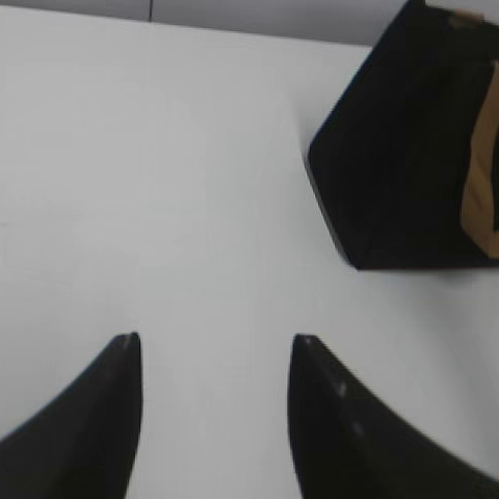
How far must the end effector travel sideways and vertically to aim directly at the bag near (414, 156) in centimetres? -> Right 13 centimeters, then up 0 centimeters.
Distance of the bag near (414, 156) from the lens in centimetres? -> 34 centimeters.
